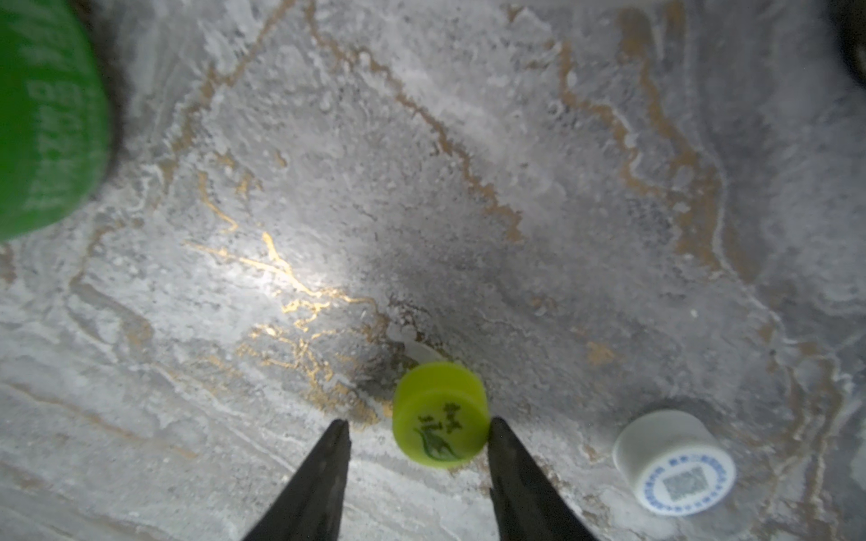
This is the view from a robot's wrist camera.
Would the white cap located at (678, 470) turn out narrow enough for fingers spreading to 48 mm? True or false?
True
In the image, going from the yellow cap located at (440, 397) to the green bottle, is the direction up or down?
Up
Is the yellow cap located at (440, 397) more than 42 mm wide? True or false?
False
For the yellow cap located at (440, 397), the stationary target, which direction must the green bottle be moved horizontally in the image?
Right
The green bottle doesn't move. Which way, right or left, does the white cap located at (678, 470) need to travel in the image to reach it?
Left
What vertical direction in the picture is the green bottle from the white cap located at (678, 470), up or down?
Up
